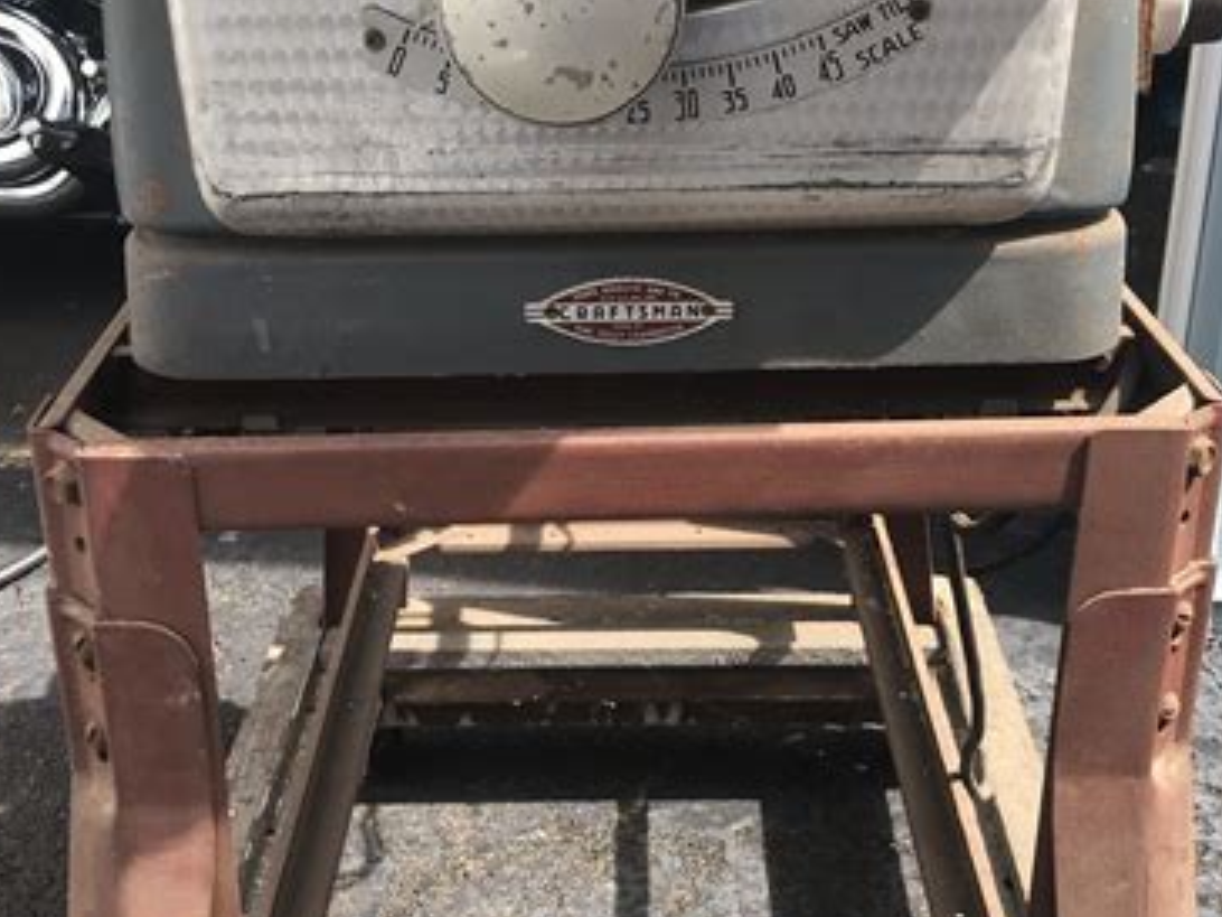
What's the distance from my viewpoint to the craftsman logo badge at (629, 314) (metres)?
Around 1.031 m.

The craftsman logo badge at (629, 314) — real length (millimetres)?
close to 85 mm

